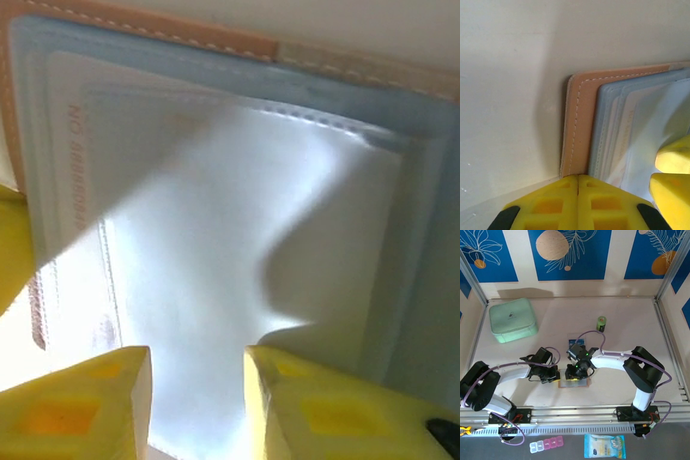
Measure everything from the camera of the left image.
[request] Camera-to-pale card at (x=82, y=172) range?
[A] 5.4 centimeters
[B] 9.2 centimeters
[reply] [B] 9.2 centimeters
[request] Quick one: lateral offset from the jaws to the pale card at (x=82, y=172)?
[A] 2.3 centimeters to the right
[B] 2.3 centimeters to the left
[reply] [B] 2.3 centimeters to the left
